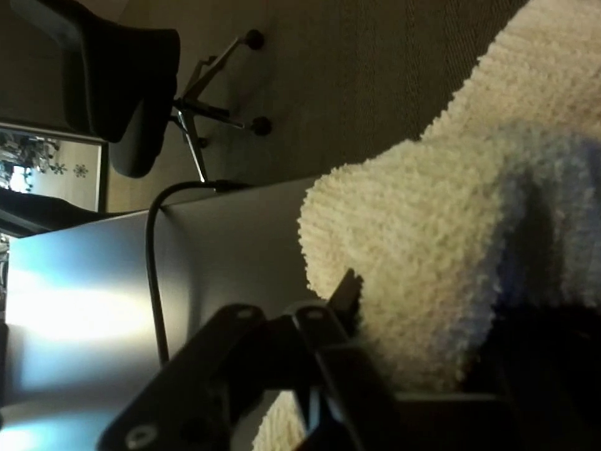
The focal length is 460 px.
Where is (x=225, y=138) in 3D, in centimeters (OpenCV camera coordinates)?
(-32.7, -37.9, 199.9)

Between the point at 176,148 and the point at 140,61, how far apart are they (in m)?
0.944

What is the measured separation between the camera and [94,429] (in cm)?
65.6

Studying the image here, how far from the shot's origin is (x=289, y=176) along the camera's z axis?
1.566 metres

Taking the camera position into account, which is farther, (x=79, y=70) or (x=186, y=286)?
(x=79, y=70)

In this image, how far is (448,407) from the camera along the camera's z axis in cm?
8.8

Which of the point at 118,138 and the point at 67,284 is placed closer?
the point at 67,284

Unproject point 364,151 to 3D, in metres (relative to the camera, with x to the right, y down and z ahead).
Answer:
(0.176, -0.203, 1.272)

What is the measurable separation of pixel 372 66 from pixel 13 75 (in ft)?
10.351

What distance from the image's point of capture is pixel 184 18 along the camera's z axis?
2.474 meters

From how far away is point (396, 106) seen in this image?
1.187 m

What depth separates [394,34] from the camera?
1.210 meters

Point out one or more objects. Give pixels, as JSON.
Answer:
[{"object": "white fluffy cloth", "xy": [490, 176]}]

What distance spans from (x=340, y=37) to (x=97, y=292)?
3.502 ft

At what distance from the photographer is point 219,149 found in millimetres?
2039

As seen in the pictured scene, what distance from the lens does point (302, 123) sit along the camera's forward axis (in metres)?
1.531

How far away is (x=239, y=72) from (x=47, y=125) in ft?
7.509

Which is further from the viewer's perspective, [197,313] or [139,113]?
[139,113]
